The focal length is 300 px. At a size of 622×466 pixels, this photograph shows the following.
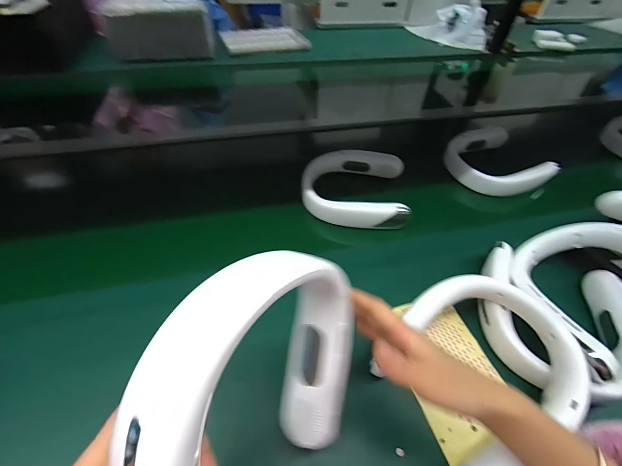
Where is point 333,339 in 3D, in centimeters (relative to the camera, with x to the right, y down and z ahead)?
(2.0, 9.4, 26.2)

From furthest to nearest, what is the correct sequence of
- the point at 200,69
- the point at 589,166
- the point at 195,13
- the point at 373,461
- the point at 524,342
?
the point at 200,69
the point at 195,13
the point at 589,166
the point at 524,342
the point at 373,461

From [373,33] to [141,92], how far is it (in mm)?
1105

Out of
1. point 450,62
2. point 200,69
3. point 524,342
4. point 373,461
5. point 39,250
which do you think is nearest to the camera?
point 373,461

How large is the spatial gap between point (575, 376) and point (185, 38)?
1287 mm

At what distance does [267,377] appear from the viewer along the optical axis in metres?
0.351

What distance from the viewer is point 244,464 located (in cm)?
31.7

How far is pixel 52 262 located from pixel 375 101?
5.260 feet

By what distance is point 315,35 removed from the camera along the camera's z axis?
1.464 m

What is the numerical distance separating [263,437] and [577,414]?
317 millimetres

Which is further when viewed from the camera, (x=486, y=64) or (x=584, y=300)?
(x=486, y=64)

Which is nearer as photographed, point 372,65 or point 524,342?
point 524,342

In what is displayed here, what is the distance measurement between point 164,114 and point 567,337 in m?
1.813

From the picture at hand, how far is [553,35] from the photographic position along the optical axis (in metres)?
1.305

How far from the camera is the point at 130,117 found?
56.70 inches

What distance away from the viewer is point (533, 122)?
5.296 feet

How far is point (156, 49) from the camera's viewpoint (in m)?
1.018

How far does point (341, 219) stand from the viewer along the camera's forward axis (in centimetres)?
54.5

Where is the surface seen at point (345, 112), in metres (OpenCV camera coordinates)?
(0.202, -0.693, 1.707)

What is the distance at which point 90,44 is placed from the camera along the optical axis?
1.287m

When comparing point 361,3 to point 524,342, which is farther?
point 361,3

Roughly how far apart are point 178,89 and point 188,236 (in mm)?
821

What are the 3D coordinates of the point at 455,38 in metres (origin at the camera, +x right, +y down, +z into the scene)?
(0.620, -0.834, 1.267)
